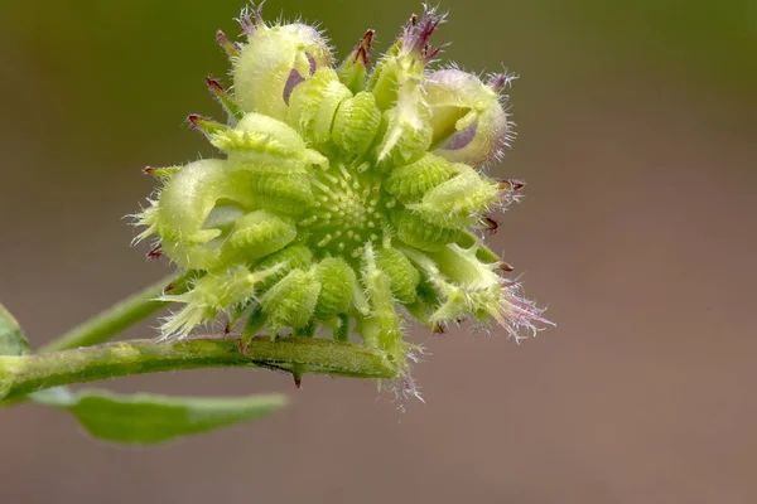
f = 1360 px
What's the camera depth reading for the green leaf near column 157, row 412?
Approx. 7.9 cm
